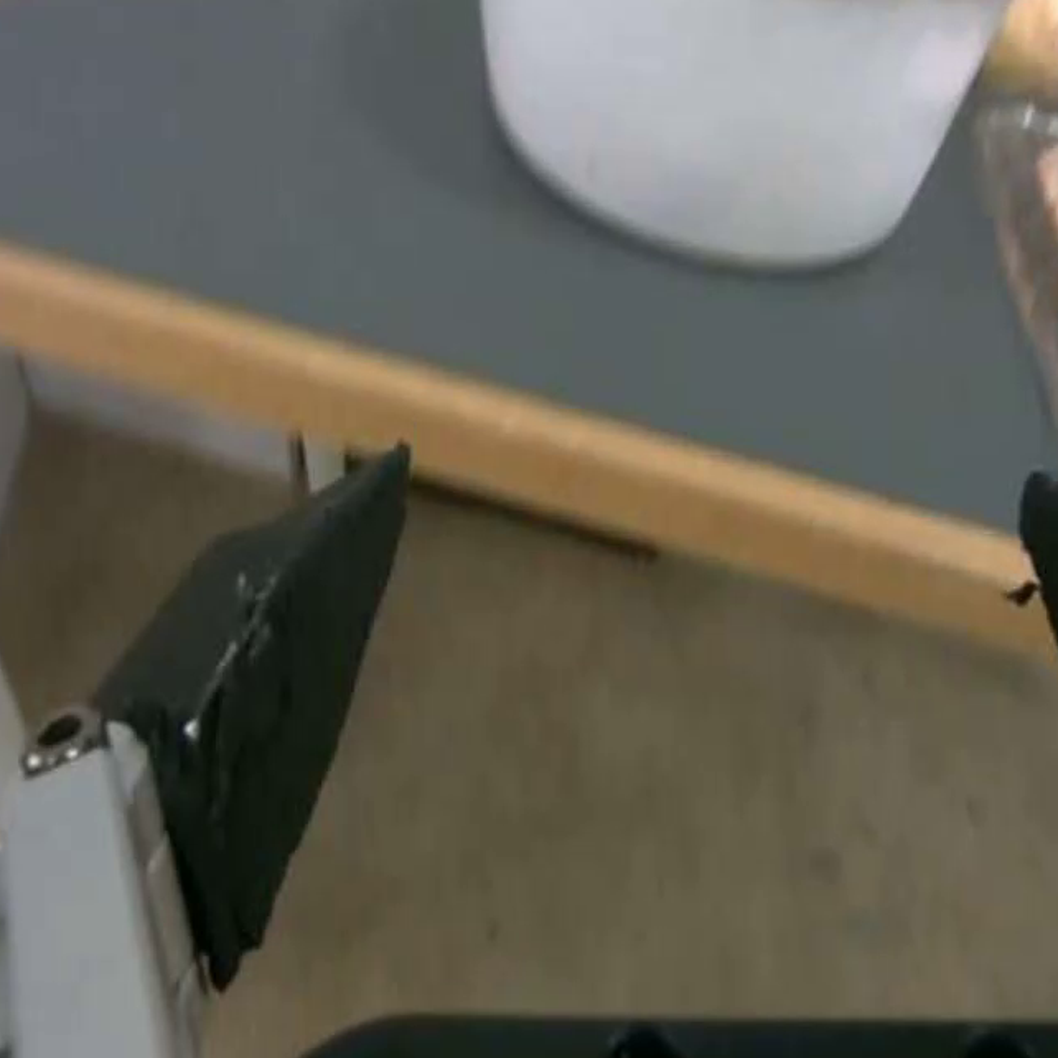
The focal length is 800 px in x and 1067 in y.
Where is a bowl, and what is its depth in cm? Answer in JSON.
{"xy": [750, 83], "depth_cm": 24.6}
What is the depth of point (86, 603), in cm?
96.1
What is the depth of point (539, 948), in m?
0.859
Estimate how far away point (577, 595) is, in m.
1.138
